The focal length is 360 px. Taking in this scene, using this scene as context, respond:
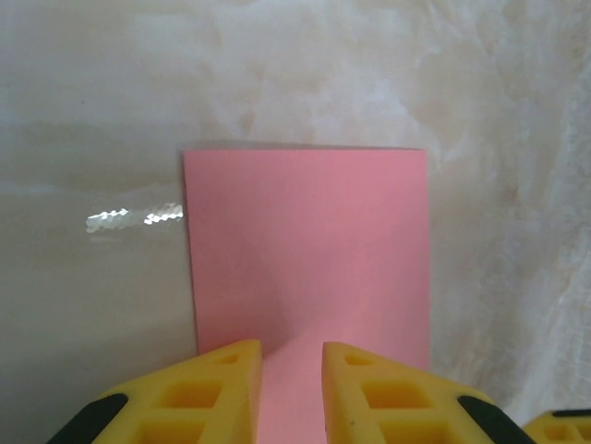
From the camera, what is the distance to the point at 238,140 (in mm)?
89

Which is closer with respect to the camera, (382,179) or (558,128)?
(382,179)

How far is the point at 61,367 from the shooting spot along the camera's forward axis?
2.74 inches

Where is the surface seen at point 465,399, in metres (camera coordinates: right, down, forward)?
(0.031, 0.030, 0.062)

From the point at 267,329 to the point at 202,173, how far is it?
45mm

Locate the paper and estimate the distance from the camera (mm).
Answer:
[309,240], 105 mm

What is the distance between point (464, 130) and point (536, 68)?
0.273 ft

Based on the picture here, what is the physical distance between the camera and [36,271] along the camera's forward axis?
0.216 feet

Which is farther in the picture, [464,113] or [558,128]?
[558,128]

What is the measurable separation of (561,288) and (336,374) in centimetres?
25.3

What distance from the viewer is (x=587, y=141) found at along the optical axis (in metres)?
0.26

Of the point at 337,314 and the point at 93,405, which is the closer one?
the point at 93,405

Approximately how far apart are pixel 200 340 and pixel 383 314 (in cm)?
6.9

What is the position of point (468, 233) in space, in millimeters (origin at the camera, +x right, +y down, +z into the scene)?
(80, 4, 162)

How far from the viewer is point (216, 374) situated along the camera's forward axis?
72 millimetres

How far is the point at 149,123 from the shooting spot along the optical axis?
76mm

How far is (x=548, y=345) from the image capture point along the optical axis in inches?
9.56

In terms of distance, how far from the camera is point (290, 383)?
10.5cm
